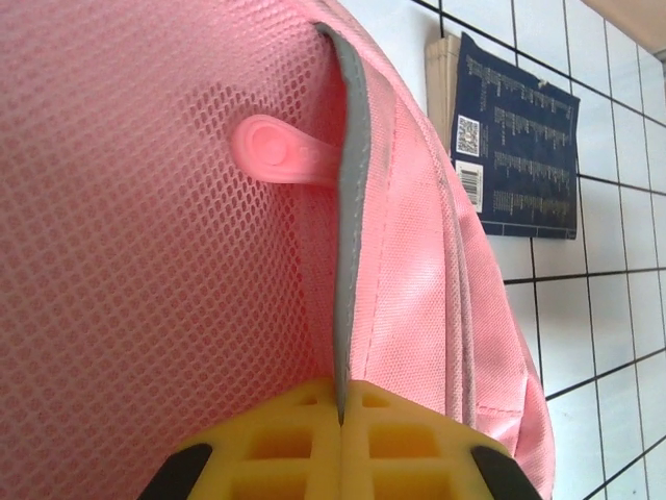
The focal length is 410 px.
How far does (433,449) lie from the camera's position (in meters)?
0.067

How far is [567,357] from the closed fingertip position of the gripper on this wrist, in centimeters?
35.2

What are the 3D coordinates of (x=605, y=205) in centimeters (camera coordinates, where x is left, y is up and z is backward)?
(-29.7, 5.0, -44.1)

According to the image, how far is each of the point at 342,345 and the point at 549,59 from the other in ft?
1.402

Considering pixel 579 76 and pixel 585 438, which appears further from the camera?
pixel 579 76

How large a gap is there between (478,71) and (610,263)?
0.281m

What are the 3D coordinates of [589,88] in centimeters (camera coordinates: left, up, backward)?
(-28.1, 17.8, -44.2)

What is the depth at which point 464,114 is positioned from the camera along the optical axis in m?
0.281

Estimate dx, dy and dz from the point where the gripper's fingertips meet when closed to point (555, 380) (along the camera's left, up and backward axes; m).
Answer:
(-0.193, -0.077, -0.259)

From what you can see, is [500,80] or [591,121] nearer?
[500,80]

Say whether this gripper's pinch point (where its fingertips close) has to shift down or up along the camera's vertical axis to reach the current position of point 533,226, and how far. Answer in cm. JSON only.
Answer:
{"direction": "up", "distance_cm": 5.5}

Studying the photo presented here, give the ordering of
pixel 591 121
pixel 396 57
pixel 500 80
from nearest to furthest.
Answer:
1. pixel 396 57
2. pixel 500 80
3. pixel 591 121

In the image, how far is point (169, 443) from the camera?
0.090 metres

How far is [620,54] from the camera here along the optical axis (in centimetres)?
50.1

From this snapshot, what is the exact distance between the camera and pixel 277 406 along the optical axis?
3.03 inches

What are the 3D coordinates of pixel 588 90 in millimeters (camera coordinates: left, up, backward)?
(-277, 175, -439)

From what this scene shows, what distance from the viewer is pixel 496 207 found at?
303 millimetres

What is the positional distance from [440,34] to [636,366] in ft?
1.374

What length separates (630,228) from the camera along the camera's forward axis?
0.477 meters

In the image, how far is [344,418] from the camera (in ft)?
0.238

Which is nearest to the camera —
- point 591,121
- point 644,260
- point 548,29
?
point 548,29

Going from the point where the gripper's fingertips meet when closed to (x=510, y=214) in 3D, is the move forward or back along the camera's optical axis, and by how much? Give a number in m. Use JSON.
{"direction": "forward", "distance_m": 0.220}

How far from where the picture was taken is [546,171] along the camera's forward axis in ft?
1.128

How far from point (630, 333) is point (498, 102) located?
1.066 ft

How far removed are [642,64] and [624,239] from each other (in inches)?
10.27

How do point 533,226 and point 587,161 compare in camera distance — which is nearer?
point 533,226

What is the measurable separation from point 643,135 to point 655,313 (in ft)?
0.742
